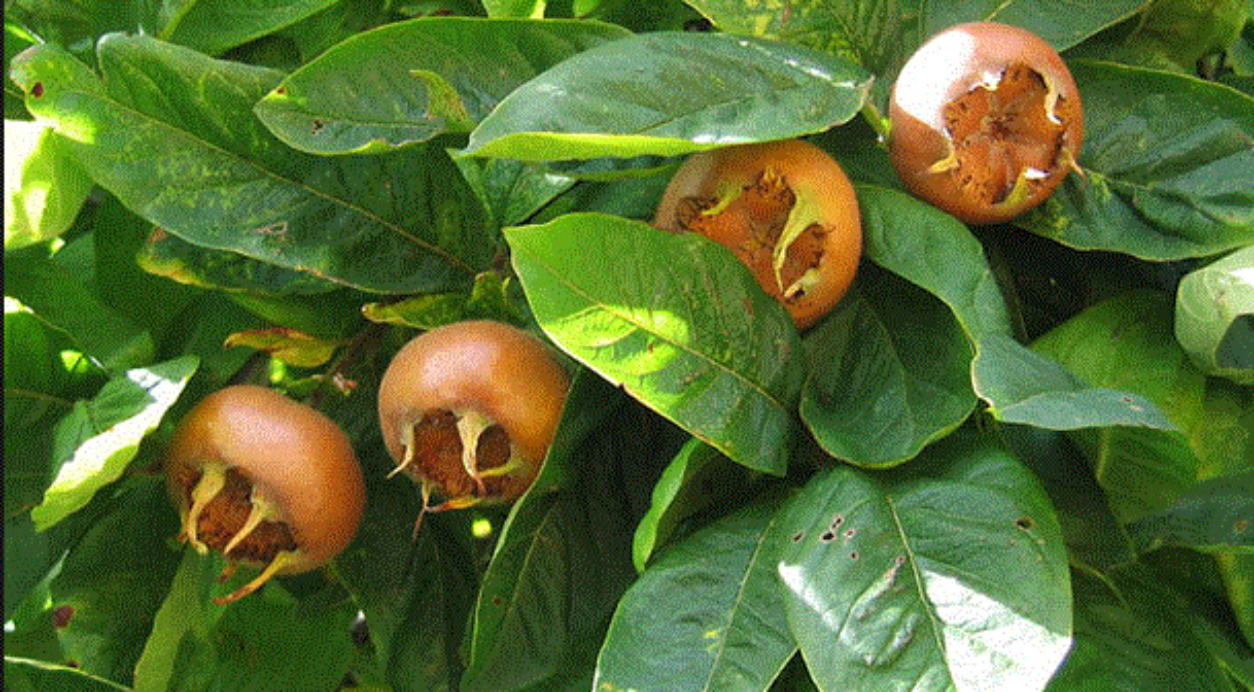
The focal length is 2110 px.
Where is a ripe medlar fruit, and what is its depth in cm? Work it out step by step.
Position in the image: (264, 482)
Edges: (186, 417), (342, 548)
Apparent size = √((342 − 186)² + (548 − 417)²) = 204 px
Physical size ≈ 4.1 cm
Depth = focal length × physical size ÷ apparent size = 2110 × 4.1 ÷ 204 = 42.4 cm
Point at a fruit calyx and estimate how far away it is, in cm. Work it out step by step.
Position in the image: (764, 231)
Edges: (692, 196), (818, 266)
Apparent size = √((818 − 692)² + (266 − 196)²) = 144 px
Physical size ≈ 2.8 cm
Depth = focal length × physical size ÷ apparent size = 2110 × 2.8 ÷ 144 = 41.0 cm
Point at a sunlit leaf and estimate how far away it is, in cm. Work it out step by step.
Position in the image: (108, 435)
Edges: (33, 517), (182, 357)
Apparent size = √((182 − 33)² + (517 − 357)²) = 219 px
Physical size ≈ 4.3 cm
Depth = focal length × physical size ÷ apparent size = 2110 × 4.3 ÷ 219 = 41.4 cm
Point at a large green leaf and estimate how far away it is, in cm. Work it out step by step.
Position in the image: (250, 171)
Edges: (15, 73), (484, 266)
Apparent size = √((484 − 15)² + (266 − 73)²) = 507 px
Physical size ≈ 10.6 cm
Depth = focal length × physical size ÷ apparent size = 2110 × 10.6 ÷ 507 = 44.1 cm
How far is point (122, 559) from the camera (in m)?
0.473
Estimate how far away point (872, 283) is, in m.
0.433
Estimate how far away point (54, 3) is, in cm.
51.7
